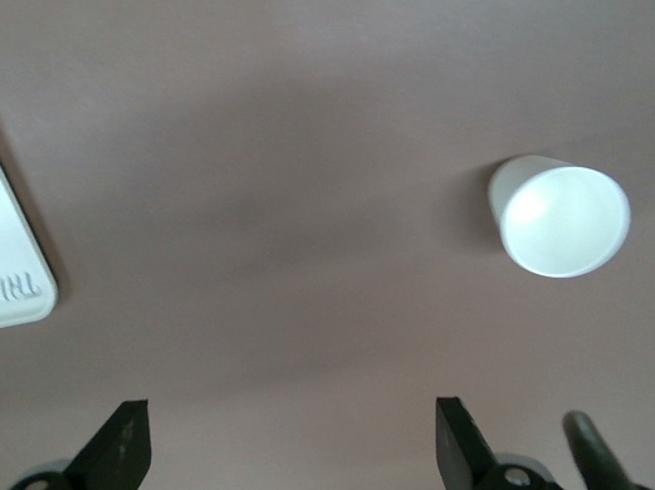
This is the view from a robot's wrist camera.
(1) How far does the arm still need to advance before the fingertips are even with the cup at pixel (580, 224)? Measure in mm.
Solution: 168 millimeters or so.
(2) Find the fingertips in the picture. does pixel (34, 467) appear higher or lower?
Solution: In the picture, pixel (34, 467) appears lower than the fingertips.
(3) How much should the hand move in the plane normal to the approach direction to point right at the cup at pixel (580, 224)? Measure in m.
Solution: Move 0.185 meters to the right and 0.044 meters up.
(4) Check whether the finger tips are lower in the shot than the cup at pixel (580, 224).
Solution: Yes.
